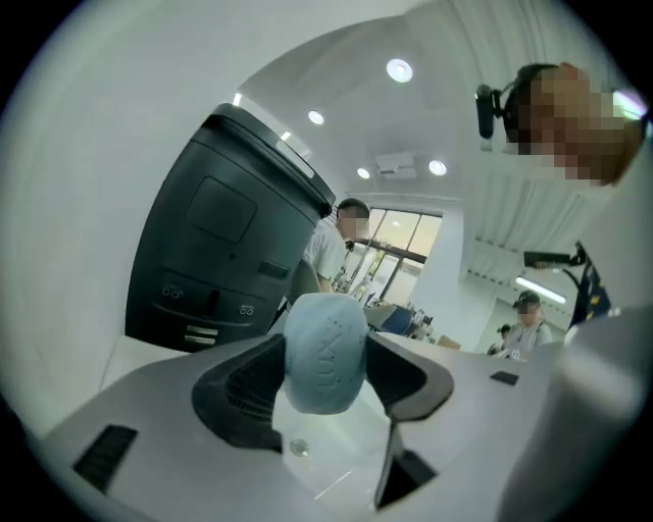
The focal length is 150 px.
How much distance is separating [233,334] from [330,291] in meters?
0.499

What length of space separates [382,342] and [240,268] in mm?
427

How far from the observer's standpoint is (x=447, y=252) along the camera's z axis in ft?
11.449

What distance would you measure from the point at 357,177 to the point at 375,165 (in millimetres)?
1160

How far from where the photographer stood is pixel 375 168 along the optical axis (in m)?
4.612

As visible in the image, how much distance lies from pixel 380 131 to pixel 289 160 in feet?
14.669

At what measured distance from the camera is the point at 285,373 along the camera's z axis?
0.085m

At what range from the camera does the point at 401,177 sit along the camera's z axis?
4351 millimetres

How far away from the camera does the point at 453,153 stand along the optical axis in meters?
2.498

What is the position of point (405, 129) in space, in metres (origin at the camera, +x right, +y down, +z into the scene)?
(1.896, -3.112, 2.774)

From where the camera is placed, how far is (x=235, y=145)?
0.939 feet

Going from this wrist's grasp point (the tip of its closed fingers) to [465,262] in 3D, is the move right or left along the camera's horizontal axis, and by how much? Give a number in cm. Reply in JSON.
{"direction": "right", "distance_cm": 308.9}

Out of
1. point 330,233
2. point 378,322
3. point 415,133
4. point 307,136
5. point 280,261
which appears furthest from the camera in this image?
point 307,136

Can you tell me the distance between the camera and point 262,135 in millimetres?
278

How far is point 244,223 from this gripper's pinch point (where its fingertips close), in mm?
378

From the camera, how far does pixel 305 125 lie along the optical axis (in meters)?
3.955

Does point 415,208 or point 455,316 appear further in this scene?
point 415,208

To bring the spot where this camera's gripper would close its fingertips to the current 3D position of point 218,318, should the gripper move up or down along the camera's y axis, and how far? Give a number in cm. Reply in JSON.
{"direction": "down", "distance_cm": 12.5}

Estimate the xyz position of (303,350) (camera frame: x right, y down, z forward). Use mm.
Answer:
(-13, 53, 82)

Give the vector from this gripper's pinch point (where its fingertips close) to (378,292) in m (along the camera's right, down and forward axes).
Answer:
(1.781, 1.049, 4.975)

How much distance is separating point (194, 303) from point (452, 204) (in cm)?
554.2

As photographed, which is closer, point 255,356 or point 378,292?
point 255,356

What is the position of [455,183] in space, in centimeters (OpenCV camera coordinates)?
(352.3, -210.6, 319.6)

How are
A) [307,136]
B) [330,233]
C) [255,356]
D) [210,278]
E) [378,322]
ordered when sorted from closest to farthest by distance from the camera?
[255,356] < [210,278] < [330,233] < [378,322] < [307,136]

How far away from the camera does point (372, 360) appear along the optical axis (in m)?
0.082

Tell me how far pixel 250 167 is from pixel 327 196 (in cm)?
24.0

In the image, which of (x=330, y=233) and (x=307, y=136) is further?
(x=307, y=136)
